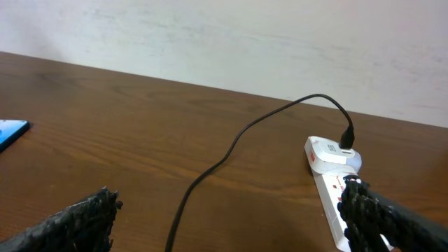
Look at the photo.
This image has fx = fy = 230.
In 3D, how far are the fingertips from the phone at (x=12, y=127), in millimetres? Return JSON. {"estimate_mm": 430}
